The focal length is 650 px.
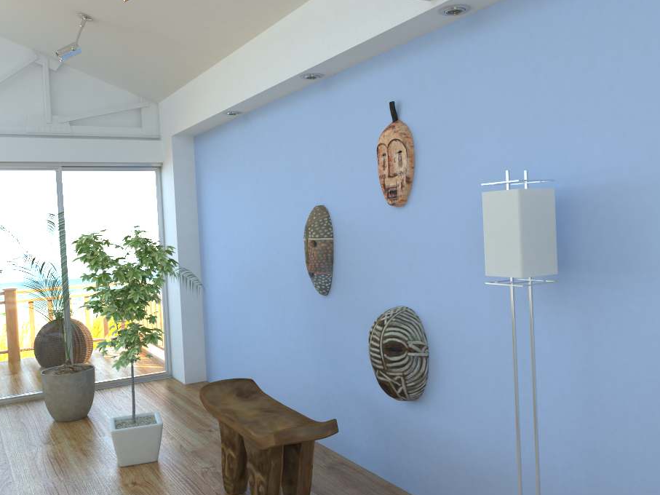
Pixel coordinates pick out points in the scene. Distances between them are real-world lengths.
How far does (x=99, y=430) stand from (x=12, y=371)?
1378mm

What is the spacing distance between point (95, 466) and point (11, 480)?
0.45 m

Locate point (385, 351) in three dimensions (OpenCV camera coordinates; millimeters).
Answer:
(260, 488, 3040)

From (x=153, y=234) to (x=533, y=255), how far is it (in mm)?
4468

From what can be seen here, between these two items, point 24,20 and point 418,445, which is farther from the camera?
point 24,20

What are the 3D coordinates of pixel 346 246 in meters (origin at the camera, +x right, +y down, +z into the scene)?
(0.09, -0.01, 3.61)

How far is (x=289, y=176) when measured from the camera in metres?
4.17

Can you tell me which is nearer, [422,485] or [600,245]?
[600,245]

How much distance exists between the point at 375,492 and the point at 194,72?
330 cm

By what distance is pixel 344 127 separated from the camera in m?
3.56

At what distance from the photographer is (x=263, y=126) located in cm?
446

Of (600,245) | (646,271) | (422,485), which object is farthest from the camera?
(422,485)

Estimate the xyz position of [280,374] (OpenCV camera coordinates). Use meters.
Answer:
(-0.34, 0.88, 4.47)

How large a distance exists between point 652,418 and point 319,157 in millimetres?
2323

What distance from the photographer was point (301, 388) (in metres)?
4.20

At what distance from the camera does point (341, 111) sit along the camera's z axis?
3.57 metres

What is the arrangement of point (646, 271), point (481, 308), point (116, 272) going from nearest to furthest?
point (646, 271) → point (481, 308) → point (116, 272)

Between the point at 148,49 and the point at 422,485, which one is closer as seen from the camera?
the point at 422,485

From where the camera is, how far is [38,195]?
546 cm

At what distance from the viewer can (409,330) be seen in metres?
3.03

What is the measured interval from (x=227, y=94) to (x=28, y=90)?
2094 mm

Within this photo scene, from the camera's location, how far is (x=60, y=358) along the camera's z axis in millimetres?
5563

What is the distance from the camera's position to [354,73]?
11.3 feet
